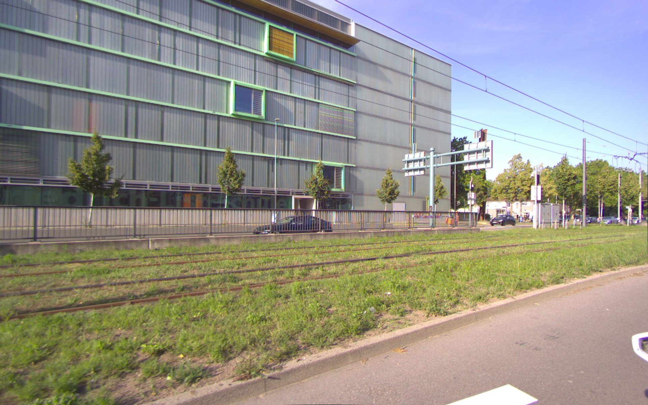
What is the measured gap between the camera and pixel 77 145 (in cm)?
2775

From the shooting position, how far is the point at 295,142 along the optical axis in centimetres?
3986

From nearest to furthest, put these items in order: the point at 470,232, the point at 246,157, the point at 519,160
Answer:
the point at 470,232, the point at 246,157, the point at 519,160

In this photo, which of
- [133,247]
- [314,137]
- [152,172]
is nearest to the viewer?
[133,247]

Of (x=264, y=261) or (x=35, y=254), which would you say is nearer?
(x=264, y=261)

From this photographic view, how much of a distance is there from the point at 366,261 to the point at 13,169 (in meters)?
30.4

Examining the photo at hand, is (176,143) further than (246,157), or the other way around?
(246,157)

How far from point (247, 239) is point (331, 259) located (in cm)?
548

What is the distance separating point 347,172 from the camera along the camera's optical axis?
4445cm

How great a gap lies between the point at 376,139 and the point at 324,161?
10556mm

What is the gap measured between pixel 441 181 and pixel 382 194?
19.7 meters

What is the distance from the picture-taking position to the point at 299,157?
1572 inches

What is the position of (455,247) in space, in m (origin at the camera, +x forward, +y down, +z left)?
(11.53, 1.42, -4.46)

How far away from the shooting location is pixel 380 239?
556 inches

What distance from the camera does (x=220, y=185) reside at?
30412 millimetres

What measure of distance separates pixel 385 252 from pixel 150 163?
27.8m

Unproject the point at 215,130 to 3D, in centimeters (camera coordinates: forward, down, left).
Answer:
(3439, -745, 1149)

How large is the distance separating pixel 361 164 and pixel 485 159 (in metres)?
19.3

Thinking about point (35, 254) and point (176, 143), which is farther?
point (176, 143)

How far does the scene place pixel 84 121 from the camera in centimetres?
2802

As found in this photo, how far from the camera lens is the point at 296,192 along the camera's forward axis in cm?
3987

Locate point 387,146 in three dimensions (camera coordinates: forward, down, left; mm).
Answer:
(49073, -8300, -9039)

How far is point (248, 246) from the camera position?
37.6ft
